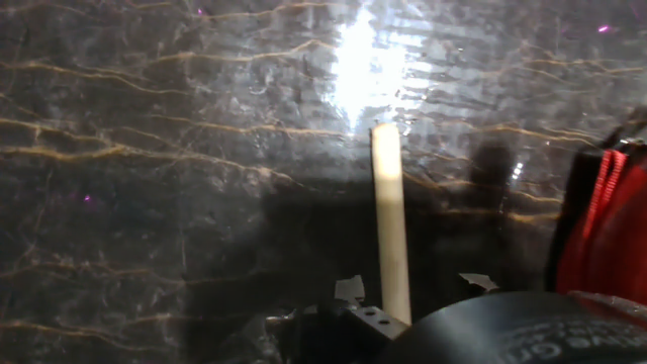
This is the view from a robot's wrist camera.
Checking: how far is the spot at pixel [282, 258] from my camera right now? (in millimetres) ~261 millimeters.
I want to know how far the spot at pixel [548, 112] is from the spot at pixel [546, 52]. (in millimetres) ~33 millimeters.
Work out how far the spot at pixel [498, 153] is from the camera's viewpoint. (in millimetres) ~254 millimeters.
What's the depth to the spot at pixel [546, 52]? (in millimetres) ~248 millimeters.
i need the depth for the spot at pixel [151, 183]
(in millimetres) ~257 millimeters.
